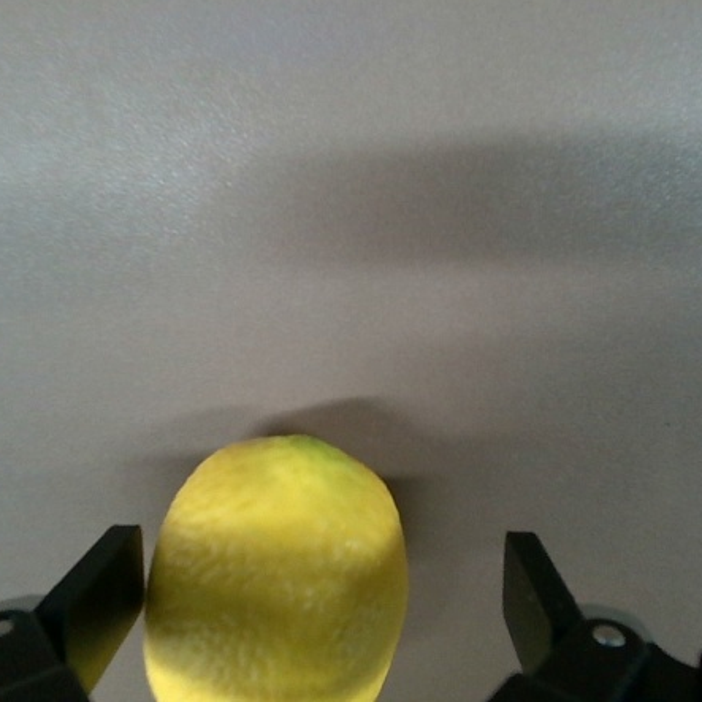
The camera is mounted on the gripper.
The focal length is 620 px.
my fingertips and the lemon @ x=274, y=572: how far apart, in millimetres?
44mm

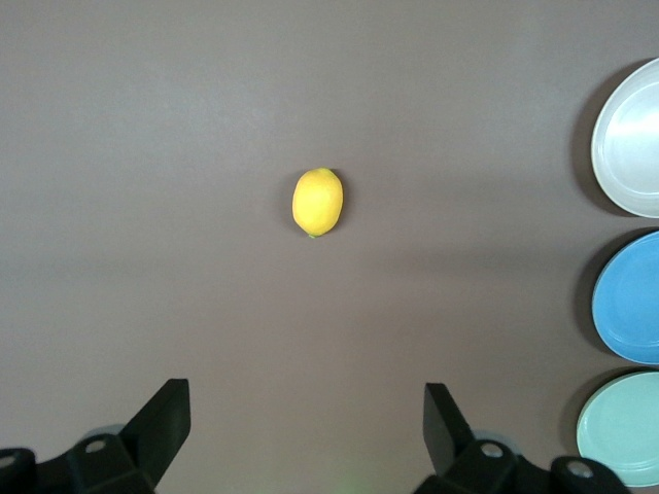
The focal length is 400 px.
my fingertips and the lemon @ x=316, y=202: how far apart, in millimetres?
344mm

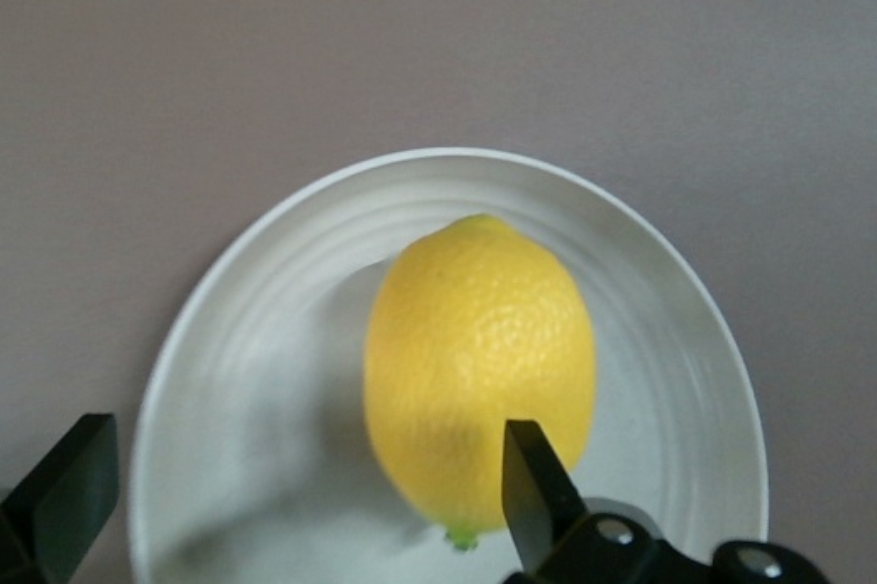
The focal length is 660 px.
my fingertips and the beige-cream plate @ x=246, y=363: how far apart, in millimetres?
43mm

